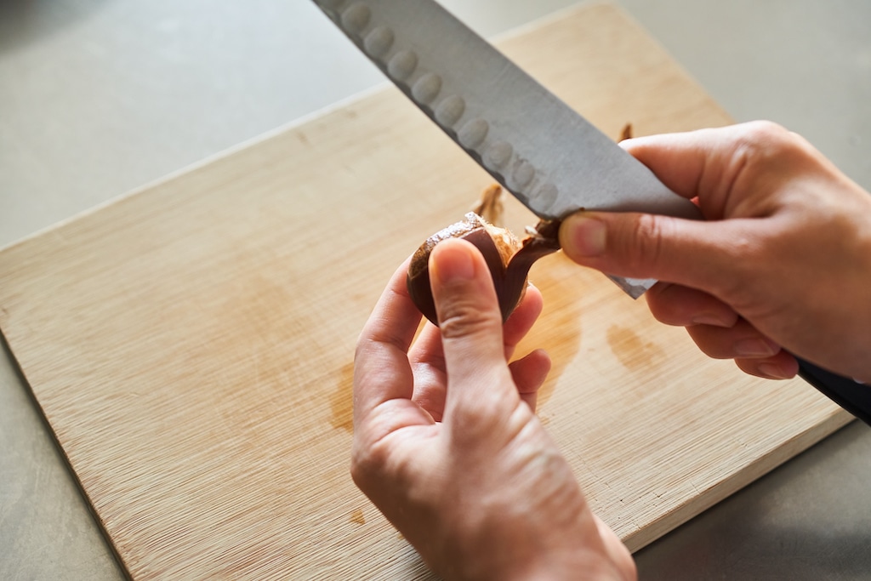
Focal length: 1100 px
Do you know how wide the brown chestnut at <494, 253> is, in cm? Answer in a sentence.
The width of the brown chestnut at <494, 253> is 3.8 centimeters.
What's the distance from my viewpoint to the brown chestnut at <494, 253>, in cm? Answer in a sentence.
The range from the camera to the brown chestnut at <494, 253> is 36.2 centimeters.
